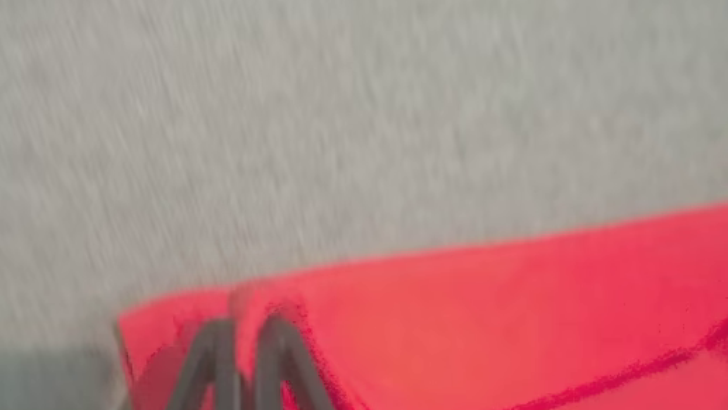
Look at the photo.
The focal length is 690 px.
- I want to know how far point (420, 90) is from the camera. Report lengths in millimetres.
- 205 millimetres
- So how far away from us is point (192, 272) in this picture? Report lengths in millimetres.
- 167 millimetres
- What's the depth to point (375, 100)? Report lengths in millimetres.
- 199 millimetres
- Estimate, in the real 3D scene, the distance from point (430, 144) to point (541, 168). Report lengths in millimetres.
- 36 millimetres
- does point (541, 168) sit further than 92 millimetres away from the lens
- yes
